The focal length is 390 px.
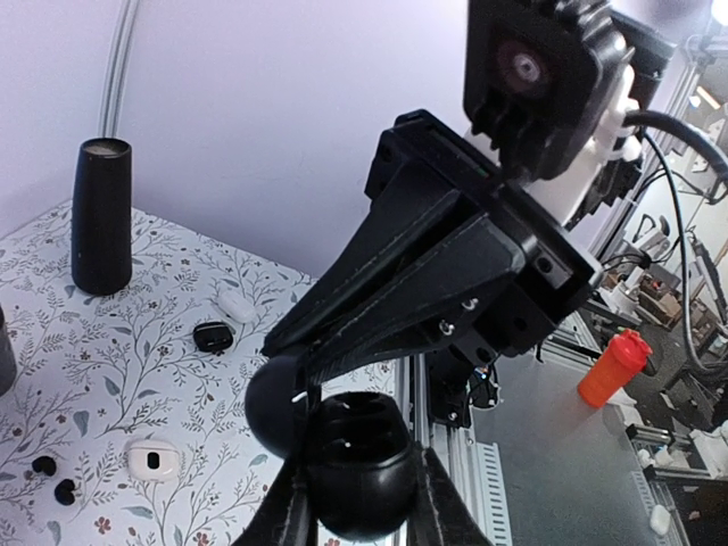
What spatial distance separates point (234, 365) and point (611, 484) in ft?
2.127

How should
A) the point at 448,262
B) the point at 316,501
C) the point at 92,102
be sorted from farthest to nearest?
the point at 92,102
the point at 448,262
the point at 316,501

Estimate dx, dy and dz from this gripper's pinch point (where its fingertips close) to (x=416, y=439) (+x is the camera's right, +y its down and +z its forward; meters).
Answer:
(0.075, 0.178, 0.389)

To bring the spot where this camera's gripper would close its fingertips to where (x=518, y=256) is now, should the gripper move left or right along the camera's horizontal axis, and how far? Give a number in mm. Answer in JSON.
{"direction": "right", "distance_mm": 48}

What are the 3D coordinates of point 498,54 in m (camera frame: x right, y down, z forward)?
(0.033, -0.051, 0.078)

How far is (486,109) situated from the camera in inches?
3.78

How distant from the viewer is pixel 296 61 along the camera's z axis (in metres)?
0.589

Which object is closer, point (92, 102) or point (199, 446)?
point (199, 446)

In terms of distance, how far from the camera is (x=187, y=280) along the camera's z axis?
58.6 cm

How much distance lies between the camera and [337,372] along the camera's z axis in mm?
119

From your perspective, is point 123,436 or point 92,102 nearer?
point 123,436

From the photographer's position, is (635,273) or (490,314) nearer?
(490,314)

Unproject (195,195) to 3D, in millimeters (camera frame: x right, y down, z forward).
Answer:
(-334, -147, 726)

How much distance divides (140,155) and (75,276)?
347 millimetres

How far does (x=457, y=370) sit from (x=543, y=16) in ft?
1.849

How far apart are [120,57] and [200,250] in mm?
429

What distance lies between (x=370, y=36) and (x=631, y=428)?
0.908 meters

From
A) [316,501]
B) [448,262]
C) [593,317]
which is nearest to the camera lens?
[316,501]

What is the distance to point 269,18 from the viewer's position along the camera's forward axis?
0.555m

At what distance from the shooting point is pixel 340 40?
0.565 metres

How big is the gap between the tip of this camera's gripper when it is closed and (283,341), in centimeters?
4.2

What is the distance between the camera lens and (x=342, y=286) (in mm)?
117

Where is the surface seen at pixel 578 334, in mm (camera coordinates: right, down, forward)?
(600, 184, 945)

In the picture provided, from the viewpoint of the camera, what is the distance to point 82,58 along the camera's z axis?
0.500m

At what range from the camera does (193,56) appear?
1.949 ft

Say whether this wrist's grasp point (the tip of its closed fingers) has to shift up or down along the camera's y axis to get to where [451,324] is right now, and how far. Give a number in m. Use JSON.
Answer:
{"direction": "up", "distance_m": 0.031}

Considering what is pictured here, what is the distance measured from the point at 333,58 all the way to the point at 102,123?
494mm
